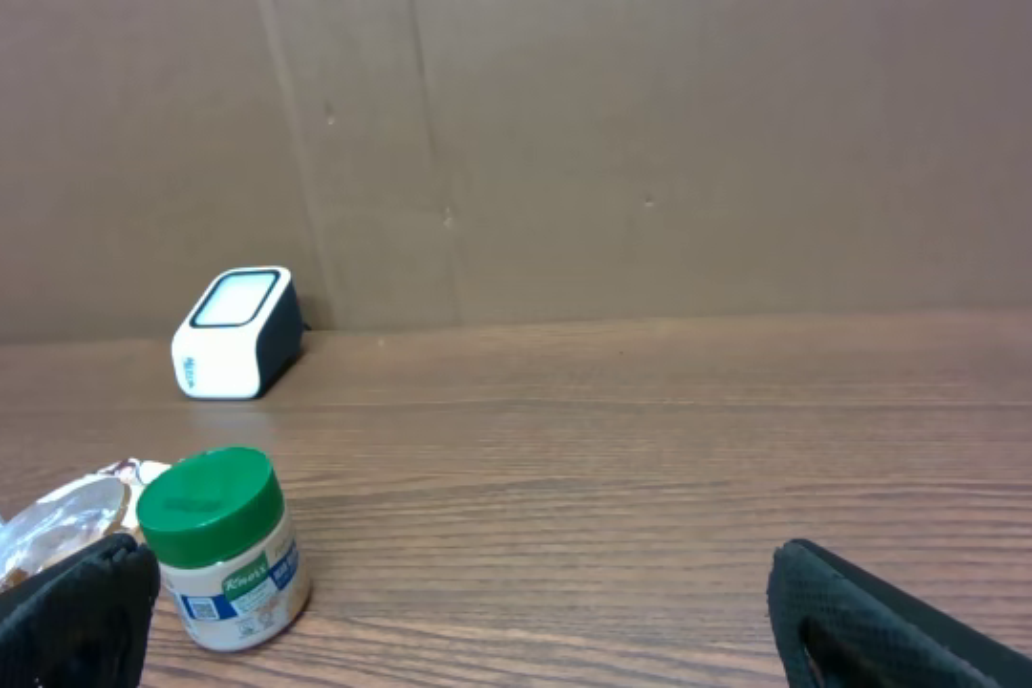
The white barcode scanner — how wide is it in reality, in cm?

About 11.5 centimetres.

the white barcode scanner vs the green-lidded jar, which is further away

The white barcode scanner.

